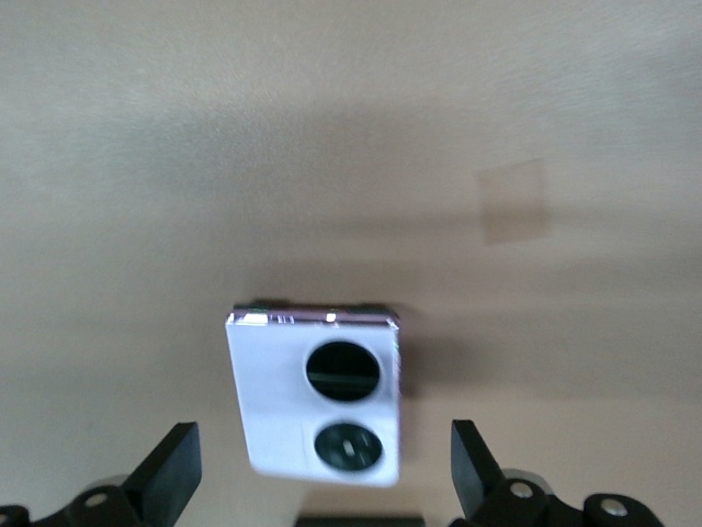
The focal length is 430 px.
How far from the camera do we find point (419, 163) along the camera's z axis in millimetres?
154

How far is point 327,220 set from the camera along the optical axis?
167 mm

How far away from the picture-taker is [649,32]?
5.07 inches

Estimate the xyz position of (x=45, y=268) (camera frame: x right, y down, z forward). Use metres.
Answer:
(-0.145, 0.000, 0.198)

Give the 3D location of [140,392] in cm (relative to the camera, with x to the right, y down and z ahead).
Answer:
(-10.9, 6.3, 21.5)

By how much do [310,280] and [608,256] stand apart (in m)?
0.114

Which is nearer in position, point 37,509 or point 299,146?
point 299,146

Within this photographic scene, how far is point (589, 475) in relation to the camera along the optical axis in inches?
7.39

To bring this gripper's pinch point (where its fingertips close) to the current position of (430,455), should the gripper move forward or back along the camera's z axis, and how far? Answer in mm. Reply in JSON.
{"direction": "forward", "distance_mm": 35}

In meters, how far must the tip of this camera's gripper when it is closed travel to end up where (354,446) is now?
0.028

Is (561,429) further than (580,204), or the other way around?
(561,429)

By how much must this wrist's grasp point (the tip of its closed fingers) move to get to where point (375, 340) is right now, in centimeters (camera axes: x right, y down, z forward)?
(1.9, -3.4, 0.2)

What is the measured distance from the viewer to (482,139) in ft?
0.485

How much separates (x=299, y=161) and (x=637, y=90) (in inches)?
4.54

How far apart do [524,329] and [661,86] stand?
0.310 feet

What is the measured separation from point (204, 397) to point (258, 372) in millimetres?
49

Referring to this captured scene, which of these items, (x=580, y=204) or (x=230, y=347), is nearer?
(x=580, y=204)

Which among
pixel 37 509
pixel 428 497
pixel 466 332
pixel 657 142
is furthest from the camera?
pixel 37 509

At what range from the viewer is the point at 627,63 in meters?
0.132

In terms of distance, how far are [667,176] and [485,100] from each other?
6.6 centimetres

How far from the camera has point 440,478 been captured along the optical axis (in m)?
0.203

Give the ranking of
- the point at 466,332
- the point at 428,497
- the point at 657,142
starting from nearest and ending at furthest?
the point at 657,142 → the point at 466,332 → the point at 428,497

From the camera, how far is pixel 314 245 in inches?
6.77

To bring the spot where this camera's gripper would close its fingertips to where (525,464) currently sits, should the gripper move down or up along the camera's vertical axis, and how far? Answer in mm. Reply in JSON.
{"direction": "down", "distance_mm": 27}

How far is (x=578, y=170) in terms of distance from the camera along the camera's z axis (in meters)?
0.146

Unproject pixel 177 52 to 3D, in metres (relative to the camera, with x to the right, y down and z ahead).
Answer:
(-0.065, -0.079, 0.154)
